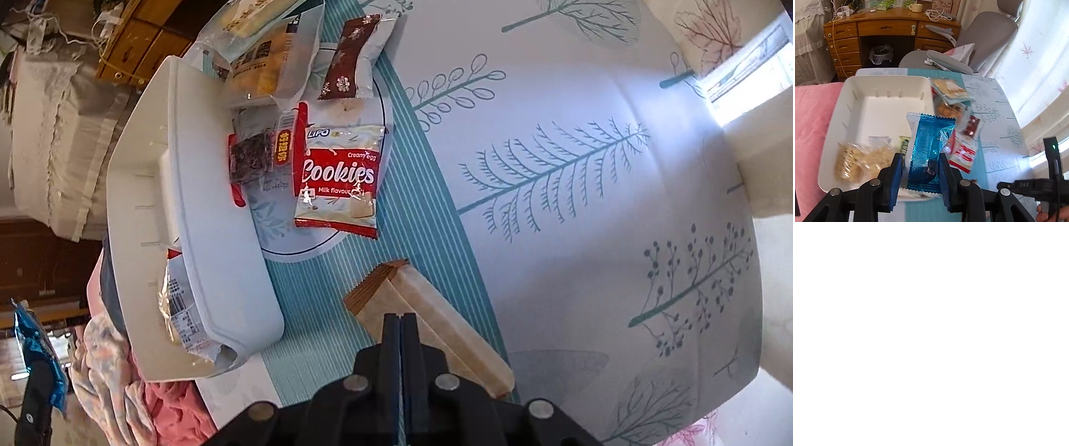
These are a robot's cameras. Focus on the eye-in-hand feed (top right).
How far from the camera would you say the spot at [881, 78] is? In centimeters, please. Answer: 37.2
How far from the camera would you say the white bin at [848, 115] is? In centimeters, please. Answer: 34.8
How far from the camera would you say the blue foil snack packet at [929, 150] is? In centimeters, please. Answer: 11.5
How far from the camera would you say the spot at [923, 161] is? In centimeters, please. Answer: 11.1
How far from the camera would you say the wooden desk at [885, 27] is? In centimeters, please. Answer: 90.8
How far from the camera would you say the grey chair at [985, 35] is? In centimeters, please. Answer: 65.7
